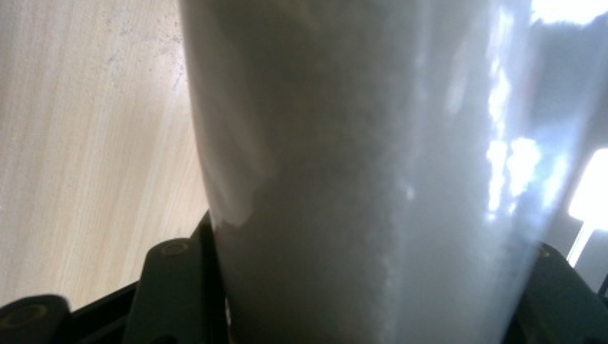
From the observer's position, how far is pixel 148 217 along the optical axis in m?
0.251

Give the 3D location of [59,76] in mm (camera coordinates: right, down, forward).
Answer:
(-116, -45, 147)

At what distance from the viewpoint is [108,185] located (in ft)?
0.654

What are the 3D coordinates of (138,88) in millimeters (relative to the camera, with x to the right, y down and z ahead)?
(-104, -53, 195)

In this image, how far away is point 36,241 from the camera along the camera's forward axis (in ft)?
0.541

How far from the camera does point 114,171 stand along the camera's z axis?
0.200m

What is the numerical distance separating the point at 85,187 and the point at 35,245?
0.125 feet

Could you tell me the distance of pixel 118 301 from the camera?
0.069m

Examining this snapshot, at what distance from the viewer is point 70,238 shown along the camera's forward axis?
0.185 m

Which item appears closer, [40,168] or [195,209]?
[40,168]

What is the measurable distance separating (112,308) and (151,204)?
0.199 metres

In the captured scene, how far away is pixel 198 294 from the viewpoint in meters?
0.062

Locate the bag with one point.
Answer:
[373, 172]

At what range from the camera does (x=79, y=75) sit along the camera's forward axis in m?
0.156

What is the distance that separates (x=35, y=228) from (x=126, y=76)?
0.096 meters

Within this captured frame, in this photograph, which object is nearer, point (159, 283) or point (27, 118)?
point (159, 283)

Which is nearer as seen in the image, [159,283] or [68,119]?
[159,283]
